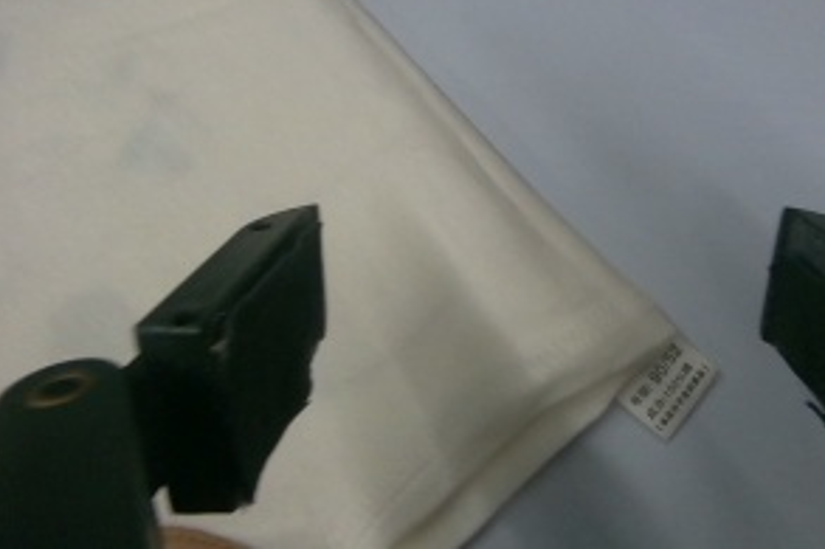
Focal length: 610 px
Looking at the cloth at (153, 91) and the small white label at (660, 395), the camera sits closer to the small white label.
